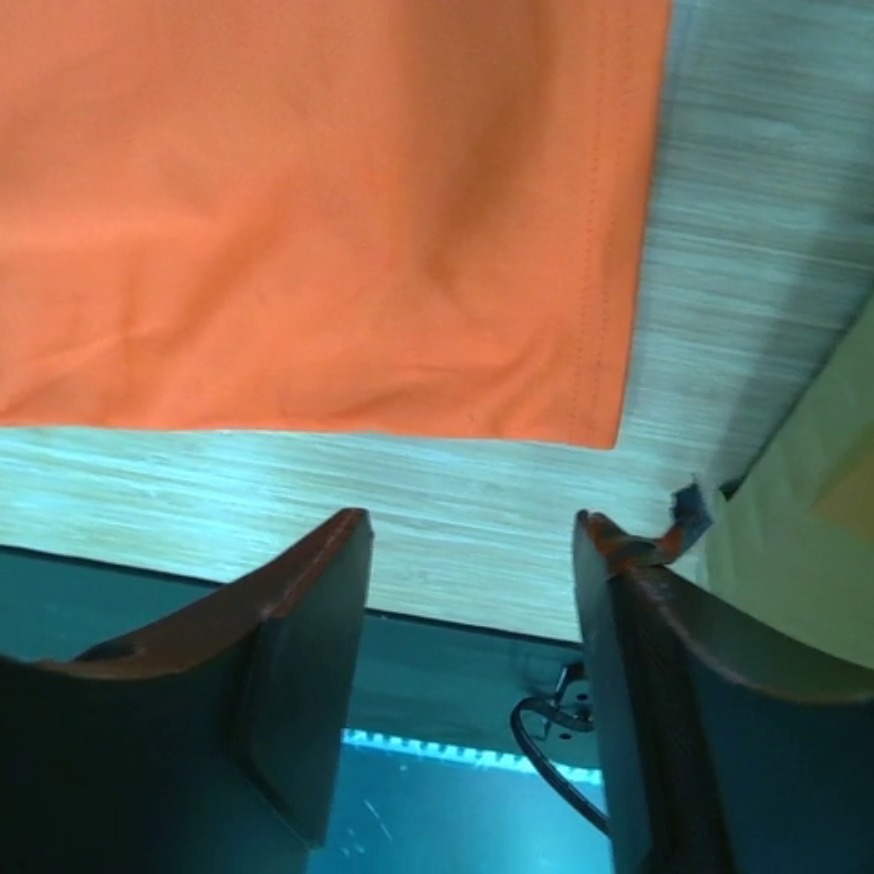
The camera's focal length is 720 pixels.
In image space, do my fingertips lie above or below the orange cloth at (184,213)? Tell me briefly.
In the shot, the fingertips are below the orange cloth at (184,213).

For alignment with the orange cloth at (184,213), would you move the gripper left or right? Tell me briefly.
With respect to the fingers, the orange cloth at (184,213) is located on the left.

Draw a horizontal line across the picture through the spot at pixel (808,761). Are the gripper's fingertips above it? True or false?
True.

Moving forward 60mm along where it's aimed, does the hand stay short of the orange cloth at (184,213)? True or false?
True.

